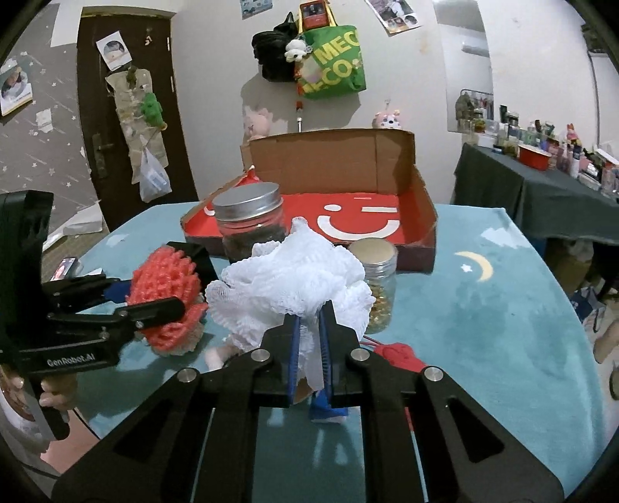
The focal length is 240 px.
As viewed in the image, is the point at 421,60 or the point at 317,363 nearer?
the point at 317,363

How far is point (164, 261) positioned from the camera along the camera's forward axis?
0.159m

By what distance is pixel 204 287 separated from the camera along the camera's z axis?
0.246 metres

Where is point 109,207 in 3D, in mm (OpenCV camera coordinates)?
(-1113, -221, 985)

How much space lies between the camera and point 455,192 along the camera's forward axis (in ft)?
3.794

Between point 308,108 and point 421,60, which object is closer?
point 421,60

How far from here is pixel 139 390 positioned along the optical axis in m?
0.153

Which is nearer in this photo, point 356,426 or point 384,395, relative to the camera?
point 384,395

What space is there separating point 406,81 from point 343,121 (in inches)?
16.66

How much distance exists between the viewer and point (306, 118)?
1.213m

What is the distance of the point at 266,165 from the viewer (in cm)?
51.5

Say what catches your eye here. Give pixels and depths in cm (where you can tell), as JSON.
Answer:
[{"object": "blue roll", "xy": [323, 406]}, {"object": "green tote bag", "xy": [333, 66], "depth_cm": 85.3}, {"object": "white mesh puff", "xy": [294, 283]}, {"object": "open cardboard box", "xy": [368, 217], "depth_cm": 39.6}, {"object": "smaller jar", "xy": [379, 286], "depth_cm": 17.6}]

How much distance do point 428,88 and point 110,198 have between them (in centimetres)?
182.3

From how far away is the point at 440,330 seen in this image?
7.39 inches

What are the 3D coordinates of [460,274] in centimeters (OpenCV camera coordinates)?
(18.6, 3.4, 24.6)

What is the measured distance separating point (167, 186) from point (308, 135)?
1.156m

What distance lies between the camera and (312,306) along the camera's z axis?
116 millimetres

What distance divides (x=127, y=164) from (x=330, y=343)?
5.085ft
